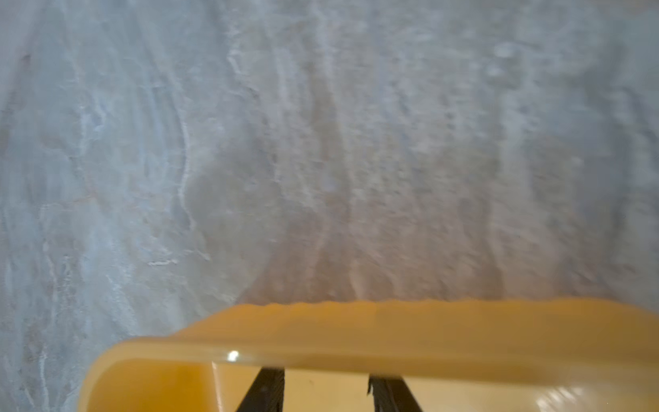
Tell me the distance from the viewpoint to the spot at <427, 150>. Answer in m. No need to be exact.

Depth: 0.12 m.

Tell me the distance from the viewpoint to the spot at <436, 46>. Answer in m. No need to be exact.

Depth: 0.12 m.

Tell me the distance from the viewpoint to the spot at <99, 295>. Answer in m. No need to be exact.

Depth: 0.20 m.

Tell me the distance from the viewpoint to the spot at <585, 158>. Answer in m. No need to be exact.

Depth: 0.10 m.

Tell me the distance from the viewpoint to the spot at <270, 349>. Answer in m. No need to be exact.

Depth: 0.09 m.

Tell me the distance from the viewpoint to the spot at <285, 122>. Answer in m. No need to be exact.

Depth: 0.14 m.

